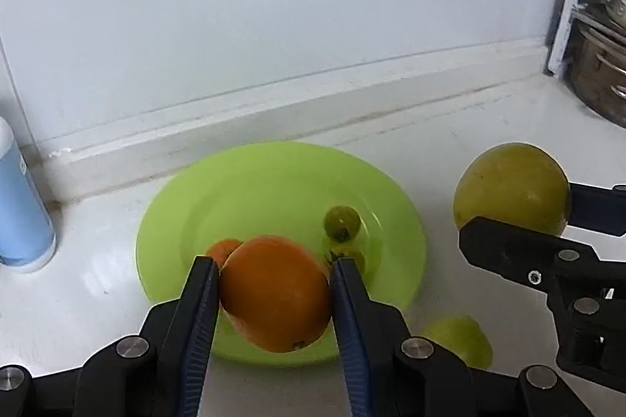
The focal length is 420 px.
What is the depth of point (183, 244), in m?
0.315
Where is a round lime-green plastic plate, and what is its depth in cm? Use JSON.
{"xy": [279, 177], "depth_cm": 37.8}
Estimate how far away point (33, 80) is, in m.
0.305
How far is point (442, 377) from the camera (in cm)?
6.5
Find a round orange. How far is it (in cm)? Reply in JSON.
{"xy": [276, 294], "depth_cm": 10.7}
